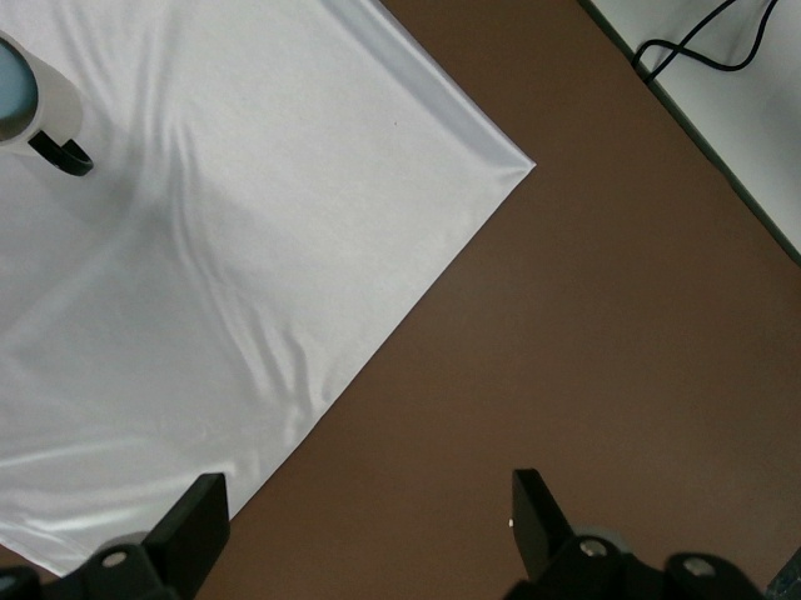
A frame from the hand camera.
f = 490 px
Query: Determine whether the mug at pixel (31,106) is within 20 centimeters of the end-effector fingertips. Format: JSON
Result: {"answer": false}
